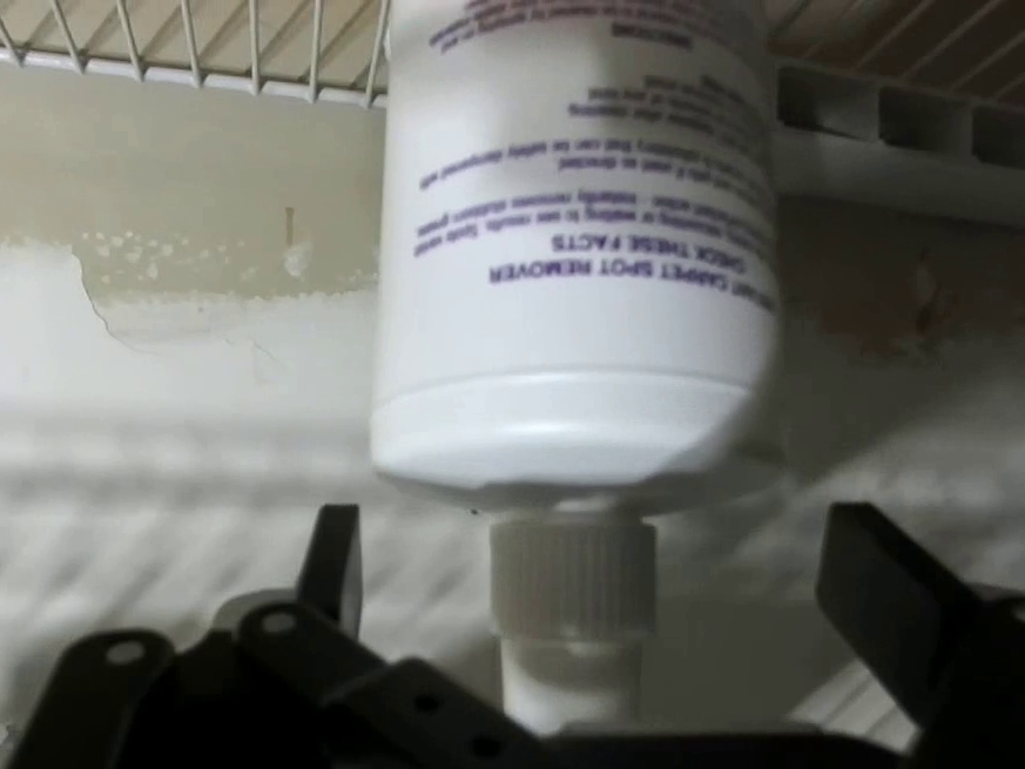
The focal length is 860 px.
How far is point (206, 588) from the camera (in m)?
0.376
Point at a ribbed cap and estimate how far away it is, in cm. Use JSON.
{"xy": [572, 561], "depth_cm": 15.6}
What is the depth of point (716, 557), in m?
0.414
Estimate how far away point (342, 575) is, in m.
0.130
